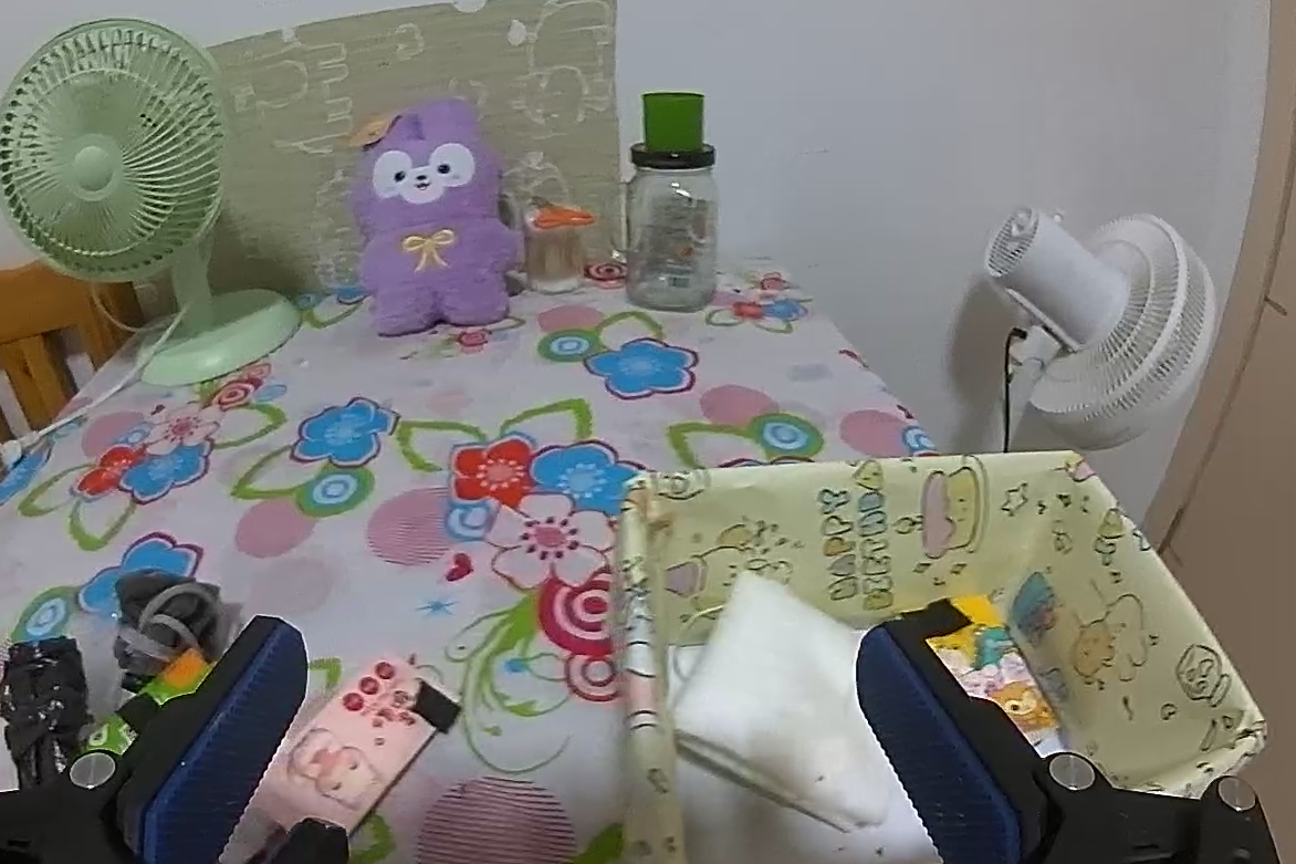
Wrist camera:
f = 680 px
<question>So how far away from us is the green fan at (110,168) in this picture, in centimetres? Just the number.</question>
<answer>38.4</answer>
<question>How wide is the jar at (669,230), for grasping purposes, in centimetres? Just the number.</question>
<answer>7.7</answer>
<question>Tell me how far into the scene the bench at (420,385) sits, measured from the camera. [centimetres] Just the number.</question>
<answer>50.0</answer>
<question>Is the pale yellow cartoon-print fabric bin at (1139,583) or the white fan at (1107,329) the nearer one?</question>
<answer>pale yellow cartoon-print fabric bin</answer>
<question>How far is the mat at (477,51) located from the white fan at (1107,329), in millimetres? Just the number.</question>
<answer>717</answer>
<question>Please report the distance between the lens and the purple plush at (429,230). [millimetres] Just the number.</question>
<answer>551</answer>
